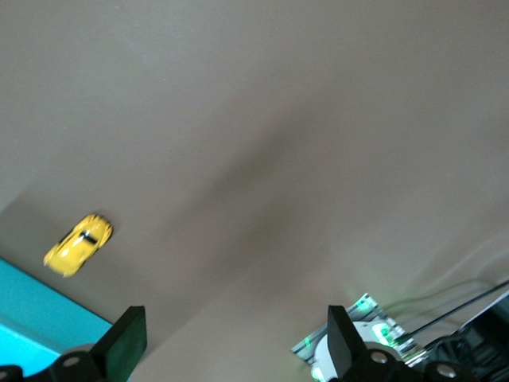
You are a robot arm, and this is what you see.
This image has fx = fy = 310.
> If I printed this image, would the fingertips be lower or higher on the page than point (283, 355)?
higher
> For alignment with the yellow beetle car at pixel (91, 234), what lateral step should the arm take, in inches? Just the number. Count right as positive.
-9.1
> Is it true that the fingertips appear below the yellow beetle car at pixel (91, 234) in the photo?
yes
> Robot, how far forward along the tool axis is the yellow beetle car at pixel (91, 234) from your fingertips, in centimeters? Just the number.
27.9
